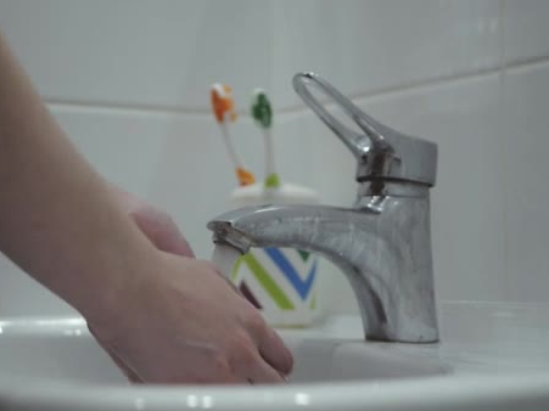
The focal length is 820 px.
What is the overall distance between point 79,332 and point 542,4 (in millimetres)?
435

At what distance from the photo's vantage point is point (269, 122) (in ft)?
2.38

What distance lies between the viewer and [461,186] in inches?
25.2

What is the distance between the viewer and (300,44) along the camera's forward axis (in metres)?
0.83

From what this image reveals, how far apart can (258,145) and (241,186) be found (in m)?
0.12

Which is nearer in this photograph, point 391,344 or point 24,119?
point 24,119

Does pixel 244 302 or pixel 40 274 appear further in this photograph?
pixel 244 302

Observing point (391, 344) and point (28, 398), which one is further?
point (391, 344)

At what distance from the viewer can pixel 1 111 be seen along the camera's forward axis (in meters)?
0.32

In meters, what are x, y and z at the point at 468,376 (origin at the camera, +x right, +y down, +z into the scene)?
(0.07, 0.06, 0.29)

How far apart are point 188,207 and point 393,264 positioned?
1.07ft

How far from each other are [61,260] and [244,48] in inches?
21.4

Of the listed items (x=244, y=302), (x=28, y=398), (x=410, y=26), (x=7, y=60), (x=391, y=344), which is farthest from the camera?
(x=410, y=26)

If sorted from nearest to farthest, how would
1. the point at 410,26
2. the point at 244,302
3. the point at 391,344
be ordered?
the point at 244,302 < the point at 391,344 < the point at 410,26

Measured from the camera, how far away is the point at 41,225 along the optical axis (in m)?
0.33

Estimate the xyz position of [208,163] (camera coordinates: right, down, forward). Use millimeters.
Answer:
(-67, -43, 832)

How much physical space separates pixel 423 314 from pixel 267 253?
19cm

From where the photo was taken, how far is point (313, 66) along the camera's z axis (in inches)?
31.7

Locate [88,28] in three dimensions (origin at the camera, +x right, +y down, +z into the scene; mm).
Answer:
(-175, -167, 766)

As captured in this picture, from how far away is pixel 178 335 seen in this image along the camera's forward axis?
37 centimetres

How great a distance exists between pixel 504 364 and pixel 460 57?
1.00 feet

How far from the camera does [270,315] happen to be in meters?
0.71

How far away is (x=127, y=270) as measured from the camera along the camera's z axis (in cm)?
36
